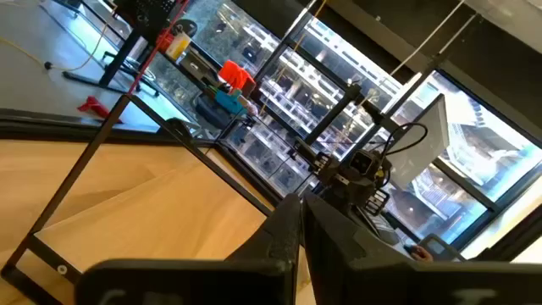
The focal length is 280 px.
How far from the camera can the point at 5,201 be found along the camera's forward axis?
0.844 feet

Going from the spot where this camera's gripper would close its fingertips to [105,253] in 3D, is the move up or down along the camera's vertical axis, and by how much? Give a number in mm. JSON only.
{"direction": "down", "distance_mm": 68}

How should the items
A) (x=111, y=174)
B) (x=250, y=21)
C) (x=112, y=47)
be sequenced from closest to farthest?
(x=111, y=174), (x=250, y=21), (x=112, y=47)

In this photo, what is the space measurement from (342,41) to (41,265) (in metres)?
3.165

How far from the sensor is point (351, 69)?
2.940 metres

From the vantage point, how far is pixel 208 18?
3.309 metres

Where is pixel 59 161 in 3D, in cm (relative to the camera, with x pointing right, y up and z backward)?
(-27.0, -0.8, -34.3)

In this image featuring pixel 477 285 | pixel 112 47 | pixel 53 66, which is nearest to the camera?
pixel 477 285

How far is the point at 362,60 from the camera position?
2901 mm

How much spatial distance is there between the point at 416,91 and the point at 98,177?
3027 millimetres

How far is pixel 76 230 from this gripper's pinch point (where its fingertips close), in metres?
0.232

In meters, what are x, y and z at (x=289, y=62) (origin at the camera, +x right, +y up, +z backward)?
(0.178, 1.059, -3.118)

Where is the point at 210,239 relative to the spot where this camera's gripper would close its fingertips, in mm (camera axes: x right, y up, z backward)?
(-94, -92, -254)

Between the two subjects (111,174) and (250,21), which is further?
(250,21)

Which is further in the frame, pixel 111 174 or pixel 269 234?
pixel 111 174

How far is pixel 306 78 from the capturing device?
3082mm

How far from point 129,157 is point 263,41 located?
9.892 ft

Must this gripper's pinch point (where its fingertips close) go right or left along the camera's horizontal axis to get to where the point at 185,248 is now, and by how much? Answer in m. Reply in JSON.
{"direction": "left", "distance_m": 0.112}

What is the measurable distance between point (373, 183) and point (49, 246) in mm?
529

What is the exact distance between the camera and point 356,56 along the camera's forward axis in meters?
2.913

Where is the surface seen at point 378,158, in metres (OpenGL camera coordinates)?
(0.241, -0.006, -0.626)

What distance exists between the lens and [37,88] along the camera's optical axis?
1.950 metres

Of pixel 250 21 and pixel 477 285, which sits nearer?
pixel 477 285

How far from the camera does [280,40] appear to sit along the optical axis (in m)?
3.102

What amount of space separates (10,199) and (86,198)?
2.90 inches

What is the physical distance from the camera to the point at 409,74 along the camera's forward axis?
269.0 centimetres

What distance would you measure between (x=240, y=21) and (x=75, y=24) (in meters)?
2.113
